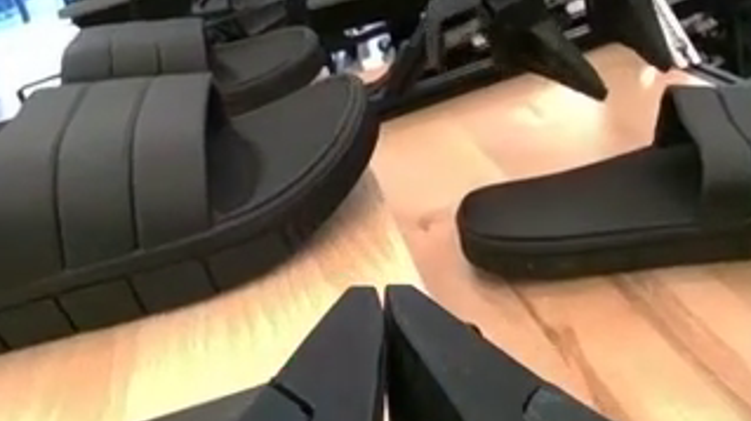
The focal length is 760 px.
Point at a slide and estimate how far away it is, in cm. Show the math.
Location: (151, 196)
Endpoints: (11, 123), (66, 335)
Span in pixels = sqrt((66 - 11)^2 + (335 - 123)^2) = 219 px
True span ≈ 7.2 cm
Depth = focal length * true span / span in pixels = 760 * 7.2 / 219 = 25.0 cm
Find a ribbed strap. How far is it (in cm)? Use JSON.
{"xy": [95, 161], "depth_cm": 23.6}
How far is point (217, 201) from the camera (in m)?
0.244
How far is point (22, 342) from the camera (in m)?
0.250
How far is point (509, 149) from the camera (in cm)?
61.1
